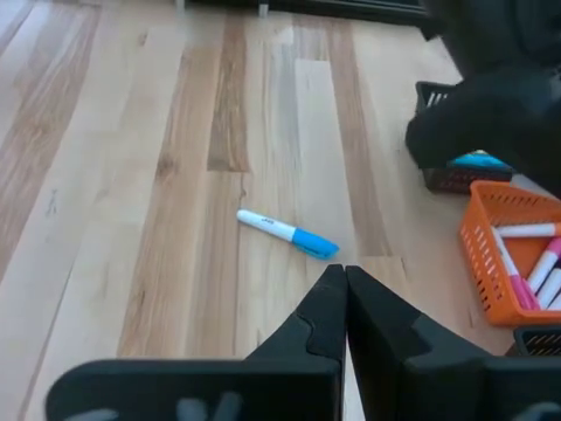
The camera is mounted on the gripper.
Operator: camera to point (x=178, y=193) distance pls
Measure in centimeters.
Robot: Roughly 33.2 centimeters.
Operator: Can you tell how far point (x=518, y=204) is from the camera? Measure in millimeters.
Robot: Roughly 313 millimeters.
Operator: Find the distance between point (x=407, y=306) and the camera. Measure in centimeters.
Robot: Roughly 7.6 centimeters.
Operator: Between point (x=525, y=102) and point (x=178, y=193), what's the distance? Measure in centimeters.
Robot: Roughly 26.1 centimeters.
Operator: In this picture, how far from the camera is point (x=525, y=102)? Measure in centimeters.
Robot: Roughly 18.3 centimeters.
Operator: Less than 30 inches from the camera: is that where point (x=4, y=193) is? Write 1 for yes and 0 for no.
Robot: 1
